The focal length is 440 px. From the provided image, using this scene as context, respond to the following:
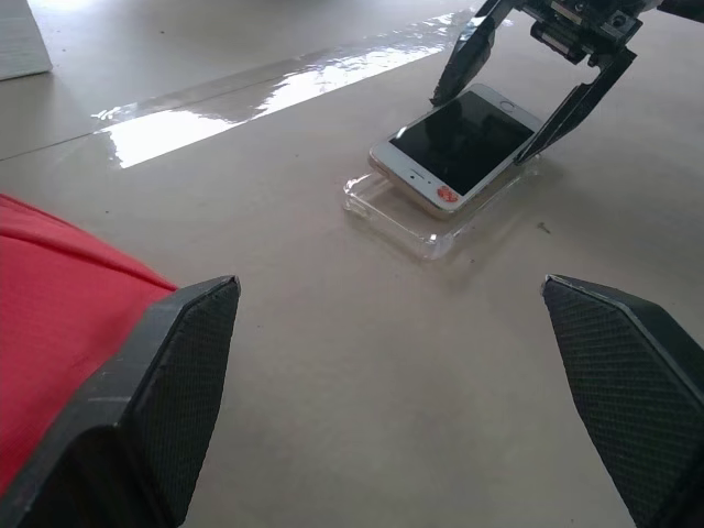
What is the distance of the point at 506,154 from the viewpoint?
239 millimetres

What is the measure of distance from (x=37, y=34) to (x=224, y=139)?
112mm

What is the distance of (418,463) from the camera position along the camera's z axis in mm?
130

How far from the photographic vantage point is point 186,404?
0.235 ft

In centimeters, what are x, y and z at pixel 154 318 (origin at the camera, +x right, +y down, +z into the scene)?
(-3.3, 0.9, 7.3)

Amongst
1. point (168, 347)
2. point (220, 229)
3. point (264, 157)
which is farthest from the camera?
point (264, 157)

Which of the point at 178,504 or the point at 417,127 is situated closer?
the point at 178,504

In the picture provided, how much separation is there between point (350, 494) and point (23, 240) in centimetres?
11.9

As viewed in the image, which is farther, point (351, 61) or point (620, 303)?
point (351, 61)

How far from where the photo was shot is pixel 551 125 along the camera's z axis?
23.4cm

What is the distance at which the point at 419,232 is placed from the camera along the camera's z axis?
20.5 cm

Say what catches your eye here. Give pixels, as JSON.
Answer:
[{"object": "clear plastic phone case", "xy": [414, 221]}]

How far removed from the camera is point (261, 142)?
0.237 m

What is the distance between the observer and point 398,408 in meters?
0.142

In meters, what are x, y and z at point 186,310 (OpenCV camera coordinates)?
(-0.029, 0.008, 0.075)

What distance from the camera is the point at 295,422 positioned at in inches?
5.31

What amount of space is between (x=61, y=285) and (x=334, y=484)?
0.093 m
